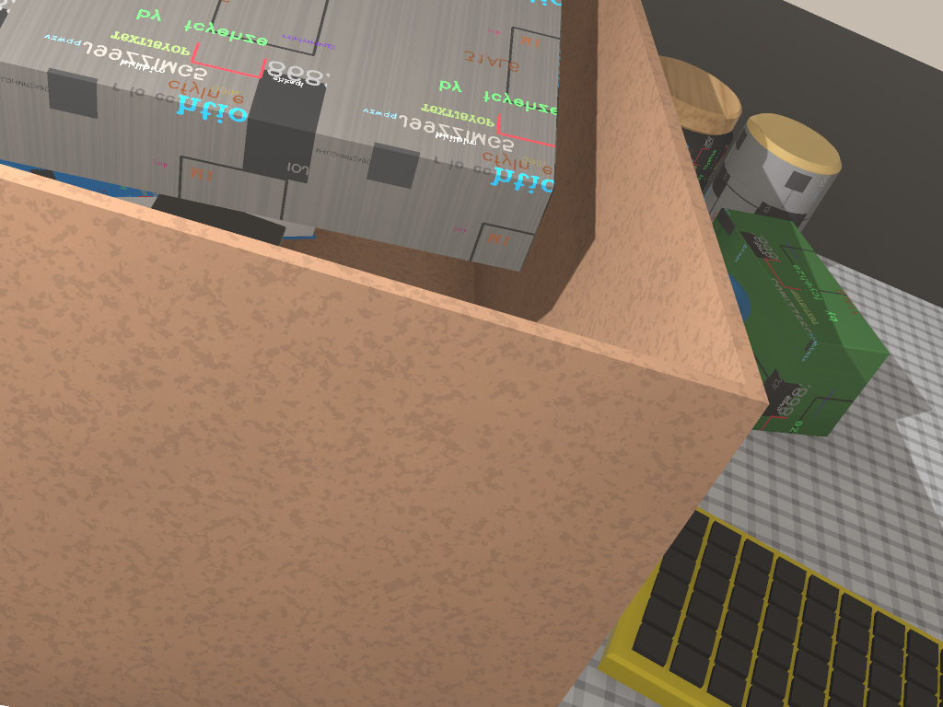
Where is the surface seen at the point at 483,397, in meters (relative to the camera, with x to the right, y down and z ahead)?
(0.003, 0.012, 0.321)

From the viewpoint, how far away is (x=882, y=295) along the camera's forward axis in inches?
36.51

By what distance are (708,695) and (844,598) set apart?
0.398 feet

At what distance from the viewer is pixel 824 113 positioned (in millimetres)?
4070

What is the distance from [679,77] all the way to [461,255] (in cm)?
29.6

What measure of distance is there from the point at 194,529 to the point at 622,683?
24.6 cm

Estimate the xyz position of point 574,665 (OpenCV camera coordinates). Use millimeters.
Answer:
(36, 108, 397)

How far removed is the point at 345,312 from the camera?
0.302 metres

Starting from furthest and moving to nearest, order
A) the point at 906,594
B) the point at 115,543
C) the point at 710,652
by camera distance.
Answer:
1. the point at 906,594
2. the point at 710,652
3. the point at 115,543

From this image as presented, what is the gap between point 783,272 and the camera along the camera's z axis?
724 millimetres

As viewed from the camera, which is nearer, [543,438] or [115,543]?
[543,438]

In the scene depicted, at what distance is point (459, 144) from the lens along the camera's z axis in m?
0.460

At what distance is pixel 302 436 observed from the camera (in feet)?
1.081

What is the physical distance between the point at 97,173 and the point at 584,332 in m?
0.212

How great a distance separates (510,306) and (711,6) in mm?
4277

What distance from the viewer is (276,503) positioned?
346 millimetres

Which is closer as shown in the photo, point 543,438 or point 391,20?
point 543,438

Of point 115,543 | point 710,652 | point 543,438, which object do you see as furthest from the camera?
point 710,652

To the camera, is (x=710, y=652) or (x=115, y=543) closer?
(x=115, y=543)

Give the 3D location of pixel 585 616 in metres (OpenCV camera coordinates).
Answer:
(0.038, 0.087, 0.380)

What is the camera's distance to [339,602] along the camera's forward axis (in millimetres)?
375

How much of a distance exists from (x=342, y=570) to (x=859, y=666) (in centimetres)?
31.2

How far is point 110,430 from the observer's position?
0.328 metres
